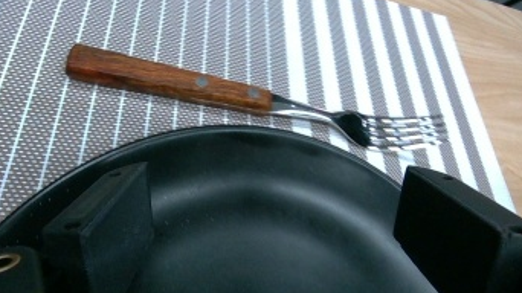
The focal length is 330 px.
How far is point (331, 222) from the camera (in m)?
0.152
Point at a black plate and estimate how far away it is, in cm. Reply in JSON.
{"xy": [278, 275], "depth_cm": 13.8}
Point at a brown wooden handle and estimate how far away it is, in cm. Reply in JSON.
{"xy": [99, 66], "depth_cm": 15.1}
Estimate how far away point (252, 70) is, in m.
0.189
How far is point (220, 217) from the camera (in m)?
0.139
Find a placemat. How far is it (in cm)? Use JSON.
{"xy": [348, 51], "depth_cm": 22.0}
